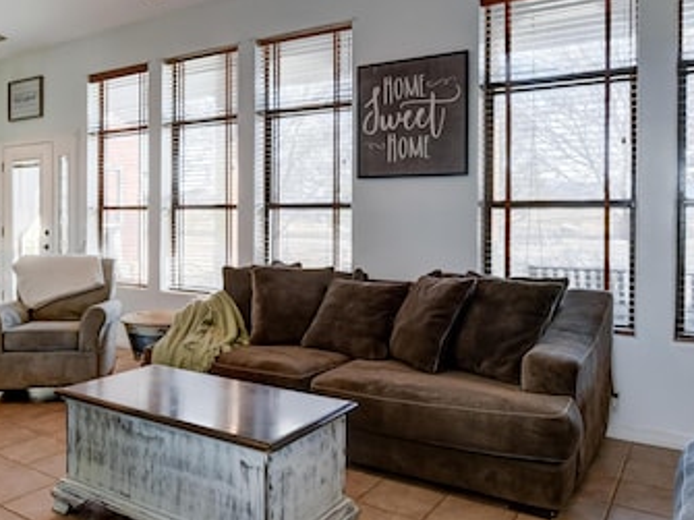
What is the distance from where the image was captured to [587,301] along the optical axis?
3464 mm

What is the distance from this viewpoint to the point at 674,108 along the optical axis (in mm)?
3495

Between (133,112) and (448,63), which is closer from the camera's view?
(448,63)

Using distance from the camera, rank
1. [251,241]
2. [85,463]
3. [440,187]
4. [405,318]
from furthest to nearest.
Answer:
[251,241]
[440,187]
[405,318]
[85,463]

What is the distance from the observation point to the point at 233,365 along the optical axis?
353 cm

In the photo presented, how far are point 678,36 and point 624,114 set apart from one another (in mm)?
474

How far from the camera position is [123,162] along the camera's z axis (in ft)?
19.2

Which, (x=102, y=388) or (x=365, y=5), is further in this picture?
(x=365, y=5)

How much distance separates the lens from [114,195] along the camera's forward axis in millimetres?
5959

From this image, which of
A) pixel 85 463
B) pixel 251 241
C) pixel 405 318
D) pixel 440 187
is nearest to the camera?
pixel 85 463

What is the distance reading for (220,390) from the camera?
2743mm

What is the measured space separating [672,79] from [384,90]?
65.7 inches

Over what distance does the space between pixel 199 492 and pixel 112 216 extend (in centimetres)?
430

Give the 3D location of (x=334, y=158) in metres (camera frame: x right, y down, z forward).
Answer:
(-0.10, -0.76, 4.62)

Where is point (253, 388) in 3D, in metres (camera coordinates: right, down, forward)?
(-0.42, 0.55, 2.82)

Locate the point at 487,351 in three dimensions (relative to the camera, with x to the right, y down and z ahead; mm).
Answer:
(672, 430, 3230)

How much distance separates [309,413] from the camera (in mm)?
2459

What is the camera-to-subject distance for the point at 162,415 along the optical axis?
7.69 feet

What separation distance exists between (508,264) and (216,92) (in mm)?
2766

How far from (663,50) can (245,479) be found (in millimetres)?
3060

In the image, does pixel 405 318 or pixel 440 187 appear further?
pixel 440 187

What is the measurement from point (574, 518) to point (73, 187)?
530 centimetres

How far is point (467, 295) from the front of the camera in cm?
341
